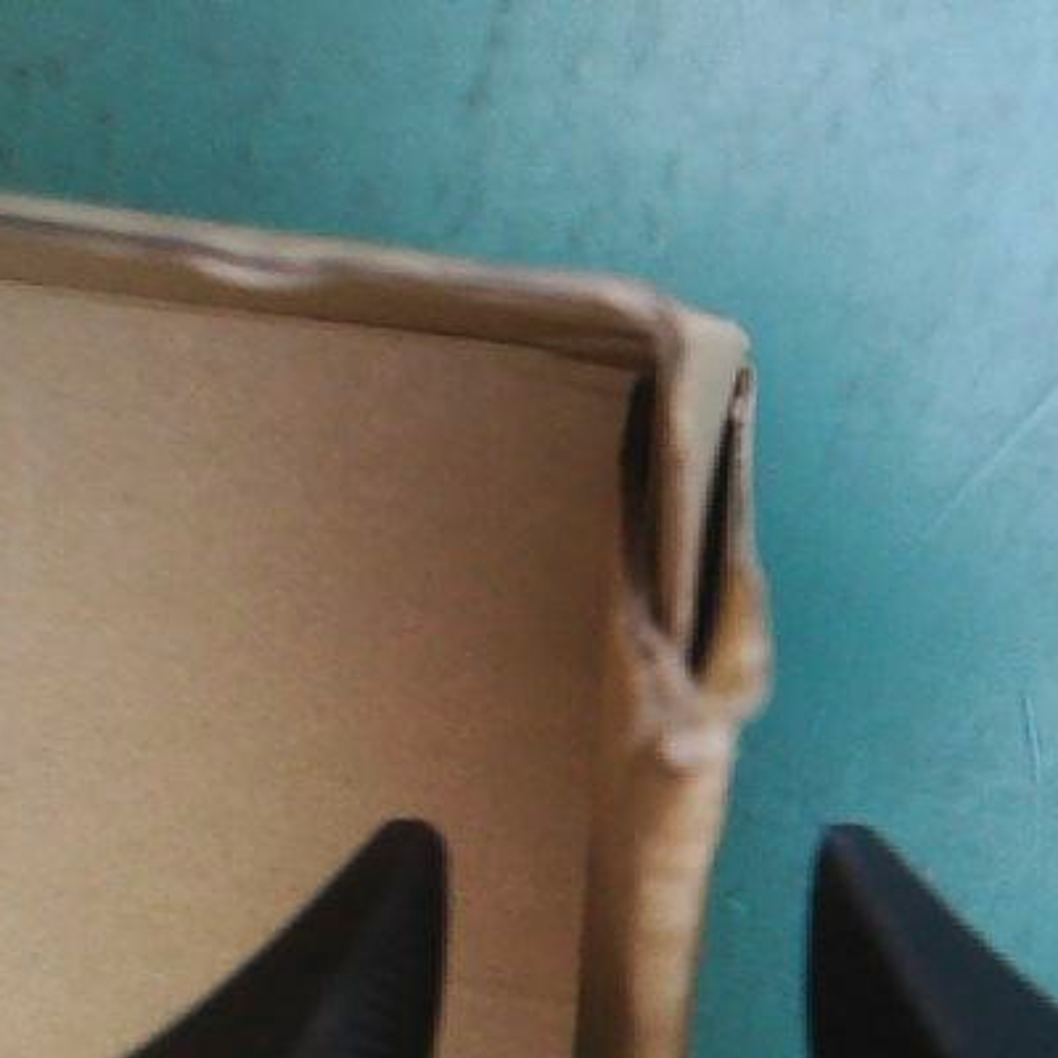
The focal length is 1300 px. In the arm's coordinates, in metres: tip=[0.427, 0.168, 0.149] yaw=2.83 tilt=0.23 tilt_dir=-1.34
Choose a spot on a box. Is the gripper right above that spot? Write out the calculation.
Box: pixel (204, 548)
Where the gripper would land: (672, 734)
Error right in the image ≈ -0.066 m
Error up in the image ≈ 0.024 m
Image right, in the arm's axes = (cos(yaw), sin(yaw)) = (cos(2.83), sin(2.83)) = (-0.952, 0.307)
Image up, in the arm's axes = (-sin(yaw), cos(yaw)) = (-0.307, -0.952)
Move = error right × image right + error up × image up = -0.066 × (-0.952, 0.307) + 0.024 × (-0.307, -0.952) = (0.055, -0.043) m
Target = tip + move = (0.427, 0.168) + (0.055, -0.043) = (0.482, 0.125) m
Distance to move = √(0.055² + (-0.043)²) = 0.070 m
Lined up (within 0.02 m)? 0.070 ≥ 0.02, so no
